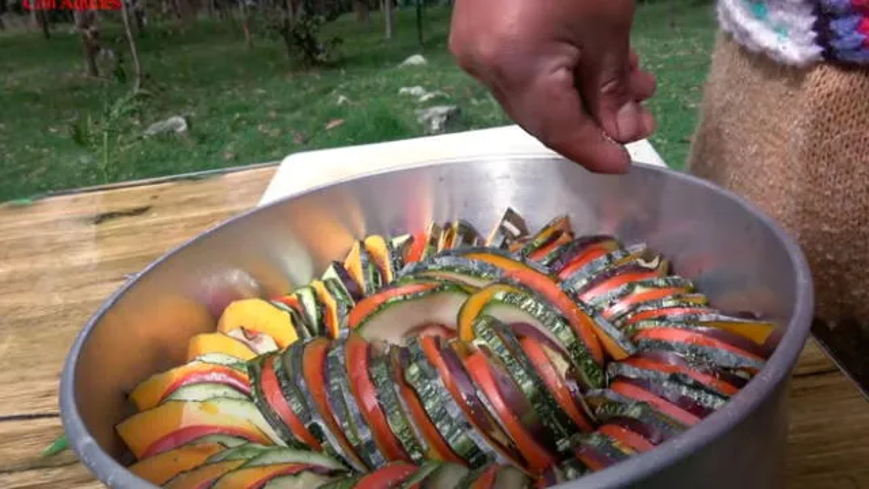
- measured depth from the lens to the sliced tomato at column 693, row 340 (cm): 58
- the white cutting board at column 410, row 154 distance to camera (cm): 96
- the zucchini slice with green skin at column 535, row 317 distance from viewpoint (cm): 59
